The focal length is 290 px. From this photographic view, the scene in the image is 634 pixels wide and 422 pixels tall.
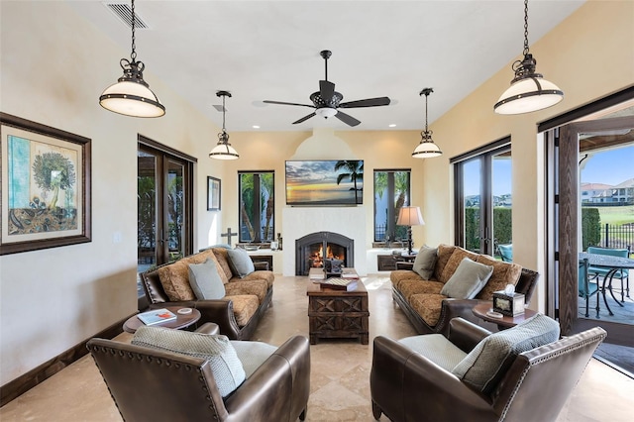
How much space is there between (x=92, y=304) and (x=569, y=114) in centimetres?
529

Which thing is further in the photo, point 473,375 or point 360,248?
point 360,248

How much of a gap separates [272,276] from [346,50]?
328 cm

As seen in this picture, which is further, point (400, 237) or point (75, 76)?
point (400, 237)

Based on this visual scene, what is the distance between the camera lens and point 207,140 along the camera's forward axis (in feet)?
19.4

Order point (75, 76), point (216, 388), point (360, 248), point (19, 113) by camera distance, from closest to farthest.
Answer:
point (216, 388) < point (19, 113) < point (75, 76) < point (360, 248)

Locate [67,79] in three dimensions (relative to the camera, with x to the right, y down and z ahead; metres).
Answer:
(-2.37, -1.25, 2.72)

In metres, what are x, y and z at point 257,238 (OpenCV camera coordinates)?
(-1.49, 0.68, 7.08)

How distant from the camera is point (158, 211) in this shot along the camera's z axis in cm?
445

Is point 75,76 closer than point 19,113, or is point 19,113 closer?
point 19,113

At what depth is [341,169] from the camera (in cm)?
646

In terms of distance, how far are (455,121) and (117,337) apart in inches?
241

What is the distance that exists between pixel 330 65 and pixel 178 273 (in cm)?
313

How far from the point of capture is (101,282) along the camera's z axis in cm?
312

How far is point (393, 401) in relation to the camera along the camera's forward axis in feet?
5.71

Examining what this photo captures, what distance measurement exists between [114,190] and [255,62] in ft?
7.62

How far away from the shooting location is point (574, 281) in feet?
10.2

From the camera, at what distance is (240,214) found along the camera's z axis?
7062mm

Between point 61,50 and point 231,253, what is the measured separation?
286 centimetres

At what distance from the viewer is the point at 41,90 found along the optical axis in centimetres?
247

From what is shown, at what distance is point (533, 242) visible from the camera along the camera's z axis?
3.37 m

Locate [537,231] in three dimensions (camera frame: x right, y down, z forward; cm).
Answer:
(255, 24, 330)

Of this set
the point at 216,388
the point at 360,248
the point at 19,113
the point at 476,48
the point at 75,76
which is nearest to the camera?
the point at 216,388
